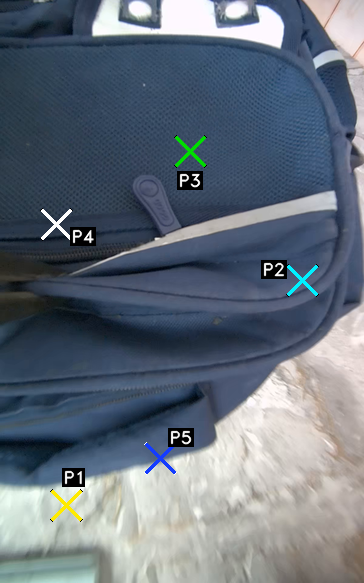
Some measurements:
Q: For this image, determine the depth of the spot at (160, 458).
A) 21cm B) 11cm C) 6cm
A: B
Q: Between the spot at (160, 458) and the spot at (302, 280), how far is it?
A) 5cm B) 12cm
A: B
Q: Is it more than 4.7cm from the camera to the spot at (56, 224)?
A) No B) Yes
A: B
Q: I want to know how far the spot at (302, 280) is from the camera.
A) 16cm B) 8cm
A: B
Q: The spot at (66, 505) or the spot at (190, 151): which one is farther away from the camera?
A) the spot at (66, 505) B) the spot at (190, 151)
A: A
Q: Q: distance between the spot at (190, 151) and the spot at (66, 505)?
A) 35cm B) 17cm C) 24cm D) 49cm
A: C
